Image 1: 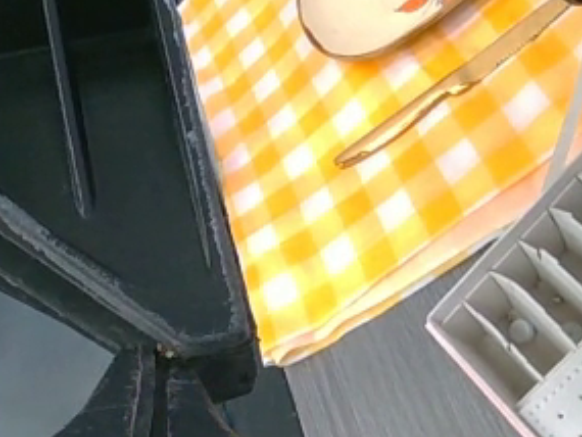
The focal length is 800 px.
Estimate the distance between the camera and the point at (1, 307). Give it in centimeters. 90
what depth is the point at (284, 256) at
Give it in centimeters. 61
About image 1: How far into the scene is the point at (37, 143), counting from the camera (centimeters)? 16
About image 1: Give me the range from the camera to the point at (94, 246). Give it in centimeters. 15
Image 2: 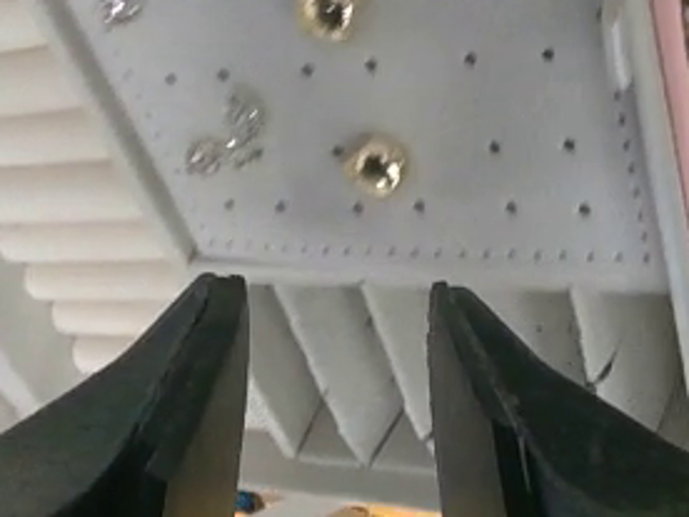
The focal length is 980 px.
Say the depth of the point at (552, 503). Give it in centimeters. 7
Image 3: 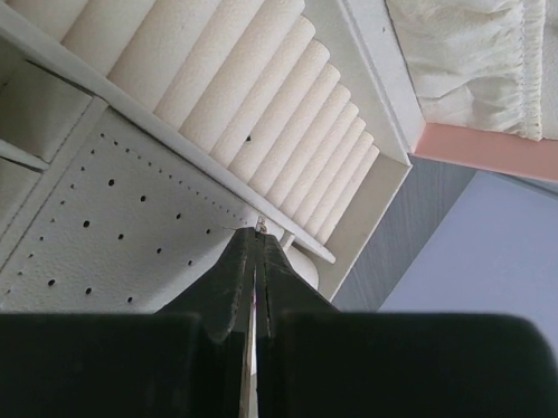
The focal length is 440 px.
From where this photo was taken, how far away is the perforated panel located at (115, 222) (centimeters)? 11
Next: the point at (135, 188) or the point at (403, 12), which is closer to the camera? point at (135, 188)
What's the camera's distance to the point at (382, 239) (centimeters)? 49
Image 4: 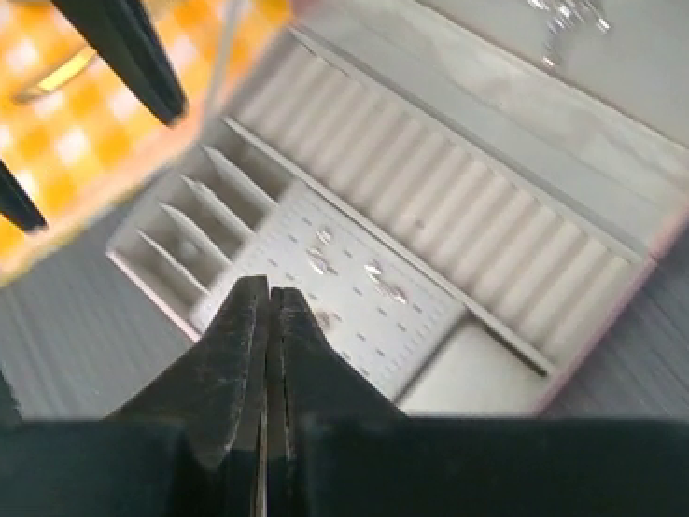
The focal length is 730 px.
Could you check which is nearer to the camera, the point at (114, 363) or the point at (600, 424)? point at (600, 424)
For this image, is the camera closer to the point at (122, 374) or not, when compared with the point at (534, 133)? no
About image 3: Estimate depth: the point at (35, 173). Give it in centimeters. 9
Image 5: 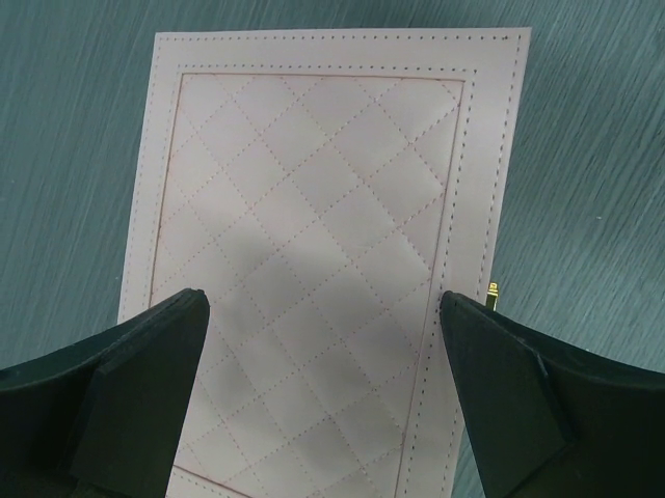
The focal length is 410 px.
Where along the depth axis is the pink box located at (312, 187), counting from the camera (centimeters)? 17
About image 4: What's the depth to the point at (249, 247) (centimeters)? 39
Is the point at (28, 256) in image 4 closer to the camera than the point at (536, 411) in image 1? no
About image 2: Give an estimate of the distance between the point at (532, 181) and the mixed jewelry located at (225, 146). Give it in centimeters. 6
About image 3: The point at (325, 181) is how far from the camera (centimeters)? 20
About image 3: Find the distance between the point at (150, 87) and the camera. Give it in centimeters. 11
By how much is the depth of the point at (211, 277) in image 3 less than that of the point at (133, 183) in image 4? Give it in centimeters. 40
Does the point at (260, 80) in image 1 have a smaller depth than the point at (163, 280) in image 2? no
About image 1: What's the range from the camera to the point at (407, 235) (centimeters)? 55
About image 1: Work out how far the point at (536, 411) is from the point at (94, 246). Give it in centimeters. 27
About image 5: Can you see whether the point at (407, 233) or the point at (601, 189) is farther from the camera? point at (601, 189)
